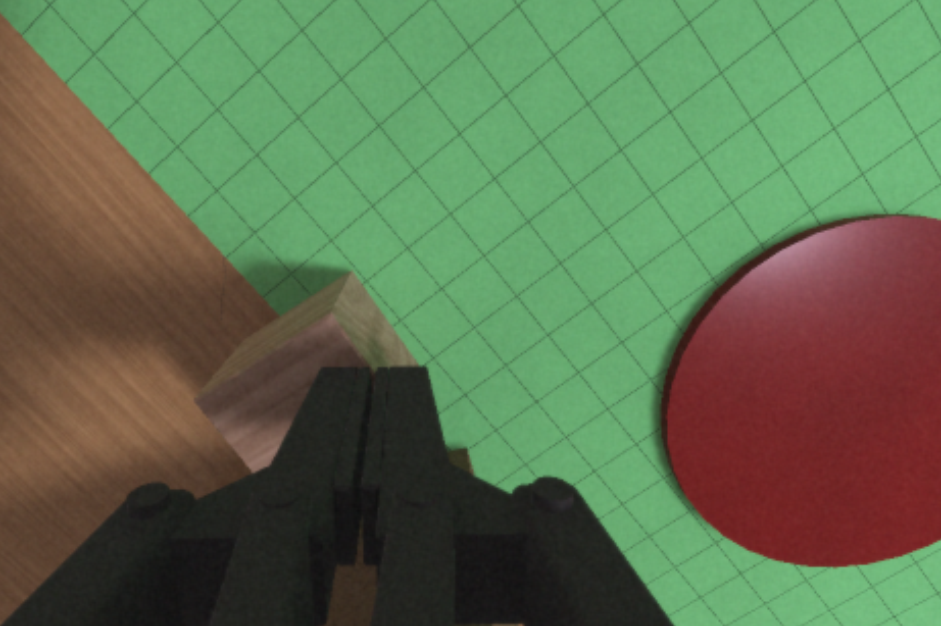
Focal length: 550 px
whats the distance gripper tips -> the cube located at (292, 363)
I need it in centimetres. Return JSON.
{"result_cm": 1.7}
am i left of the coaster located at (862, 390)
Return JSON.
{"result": true}
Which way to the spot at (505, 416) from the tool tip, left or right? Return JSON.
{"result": "right"}
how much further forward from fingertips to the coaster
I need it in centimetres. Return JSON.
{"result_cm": 2.7}
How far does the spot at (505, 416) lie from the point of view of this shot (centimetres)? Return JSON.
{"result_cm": 14.4}
